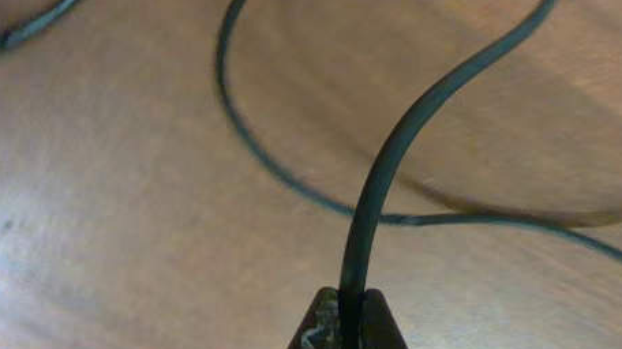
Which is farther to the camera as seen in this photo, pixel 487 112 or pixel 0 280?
pixel 0 280

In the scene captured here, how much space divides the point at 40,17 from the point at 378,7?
175 millimetres

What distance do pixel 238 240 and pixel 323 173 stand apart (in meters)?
0.06

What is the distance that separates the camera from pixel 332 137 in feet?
0.78

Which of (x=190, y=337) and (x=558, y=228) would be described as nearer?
(x=558, y=228)

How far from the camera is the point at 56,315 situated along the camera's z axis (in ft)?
0.86

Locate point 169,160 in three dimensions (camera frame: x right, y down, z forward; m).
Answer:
(-0.075, -0.008, 0.246)

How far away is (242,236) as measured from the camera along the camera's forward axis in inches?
9.78

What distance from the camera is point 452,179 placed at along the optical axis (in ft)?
0.77

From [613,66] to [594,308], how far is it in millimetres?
137

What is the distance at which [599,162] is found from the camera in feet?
0.74

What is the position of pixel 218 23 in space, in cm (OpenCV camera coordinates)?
(-4.7, -7.9, 23.3)

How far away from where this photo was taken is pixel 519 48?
0.22 meters

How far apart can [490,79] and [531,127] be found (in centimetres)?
3.5

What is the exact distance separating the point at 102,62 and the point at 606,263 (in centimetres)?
29.6

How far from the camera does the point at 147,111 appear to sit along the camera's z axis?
0.24 m

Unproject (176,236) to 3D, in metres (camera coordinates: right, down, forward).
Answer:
(-0.072, 0.033, 0.251)

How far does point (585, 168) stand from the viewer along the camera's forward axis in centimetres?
22.8

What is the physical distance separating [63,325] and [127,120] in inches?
4.73

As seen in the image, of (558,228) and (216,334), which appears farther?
(216,334)

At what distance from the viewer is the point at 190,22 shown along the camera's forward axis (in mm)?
235
